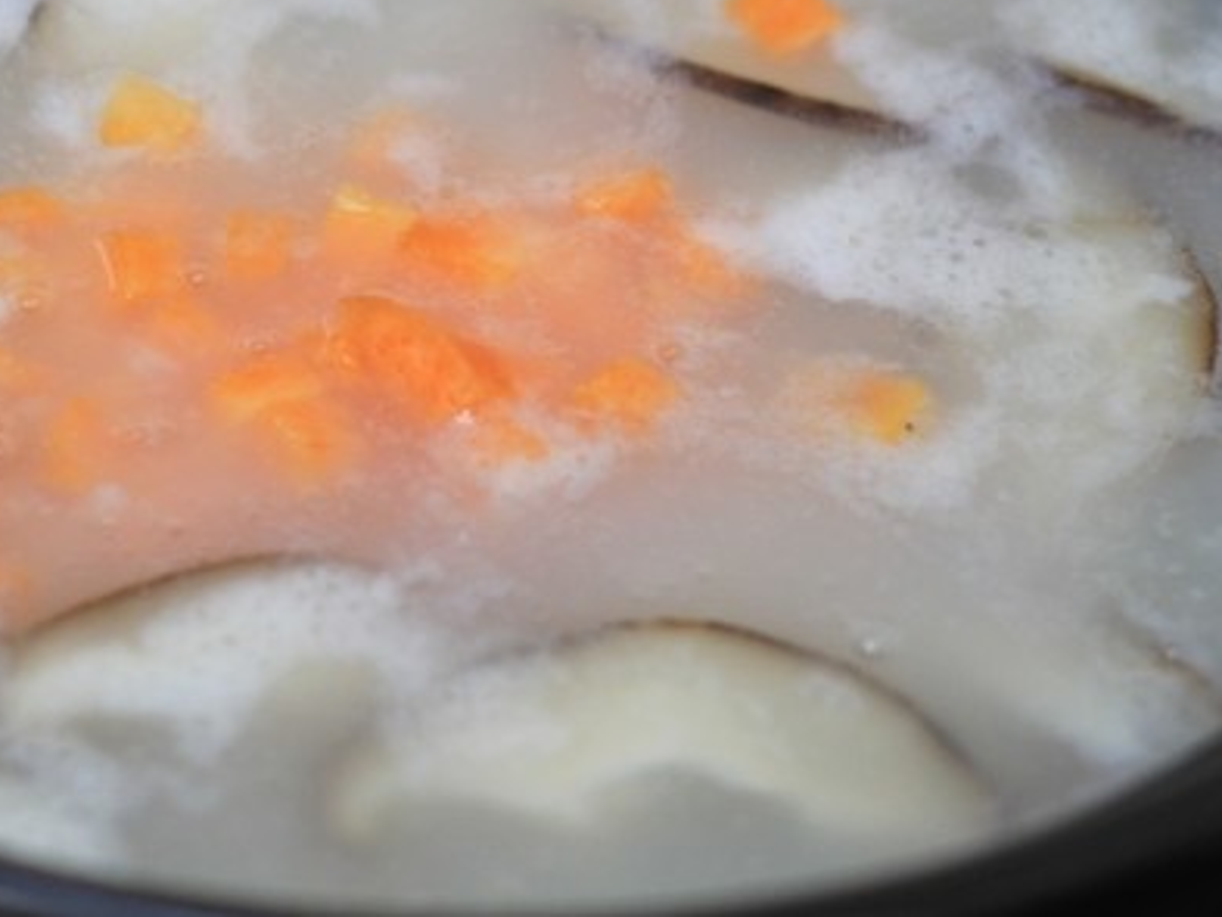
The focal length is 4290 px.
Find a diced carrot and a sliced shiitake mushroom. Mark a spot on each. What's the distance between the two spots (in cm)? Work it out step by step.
Diced carrot: at (415, 359), depth ≈ 37.1 cm
Sliced shiitake mushroom: at (666, 735), depth ≈ 33.9 cm
Gap in the image plane ≈ 3.5 cm
Depth gap = 37.1 - 33.9 = 3.2 cm
Straight-line distance = √(gap in the image plane² + depth gap²) = √(3.5² + 3.2²) = 4.7 cm
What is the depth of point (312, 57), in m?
0.409
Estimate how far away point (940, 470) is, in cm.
36.9
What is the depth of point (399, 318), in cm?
37.5
